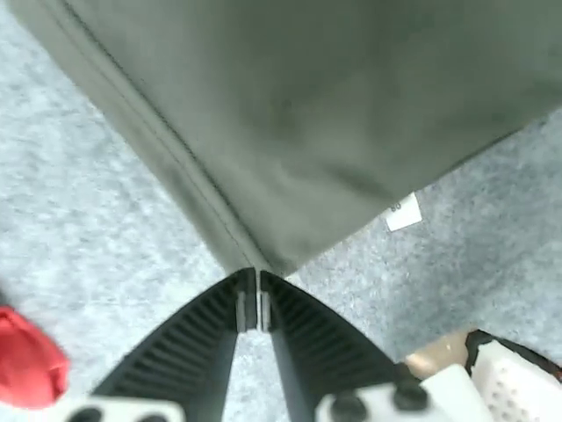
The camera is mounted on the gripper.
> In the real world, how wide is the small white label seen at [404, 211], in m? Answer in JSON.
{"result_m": 0.017}
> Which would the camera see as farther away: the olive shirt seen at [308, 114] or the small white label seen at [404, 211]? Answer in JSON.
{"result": "small white label"}
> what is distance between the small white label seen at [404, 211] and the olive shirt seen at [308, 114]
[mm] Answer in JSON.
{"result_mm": 69}
